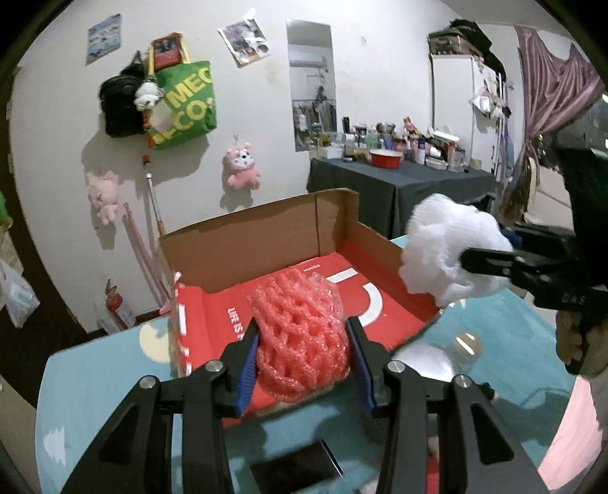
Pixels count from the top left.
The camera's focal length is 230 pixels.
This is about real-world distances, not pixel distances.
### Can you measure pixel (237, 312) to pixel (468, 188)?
approximately 131.6 centimetres

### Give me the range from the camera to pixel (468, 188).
approximately 101.9 centimetres

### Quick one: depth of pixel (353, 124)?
approximately 124.4 centimetres

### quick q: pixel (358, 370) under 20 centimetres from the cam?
yes

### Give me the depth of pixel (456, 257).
approximately 9.2 centimetres

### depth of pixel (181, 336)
approximately 26.3 centimetres

